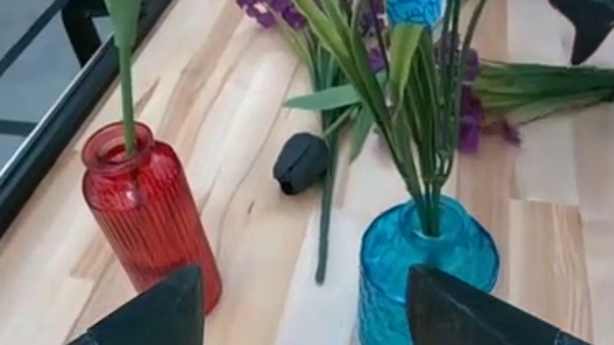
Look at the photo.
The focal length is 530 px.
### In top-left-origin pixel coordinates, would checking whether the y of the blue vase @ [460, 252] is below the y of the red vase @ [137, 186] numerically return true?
no

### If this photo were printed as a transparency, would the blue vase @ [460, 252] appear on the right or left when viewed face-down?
left

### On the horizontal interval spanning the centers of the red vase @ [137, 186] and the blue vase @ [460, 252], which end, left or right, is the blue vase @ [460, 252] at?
right

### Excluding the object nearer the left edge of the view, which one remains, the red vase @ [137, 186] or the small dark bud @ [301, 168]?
the small dark bud

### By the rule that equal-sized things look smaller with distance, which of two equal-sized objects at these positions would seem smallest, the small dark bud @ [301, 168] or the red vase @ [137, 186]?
the small dark bud

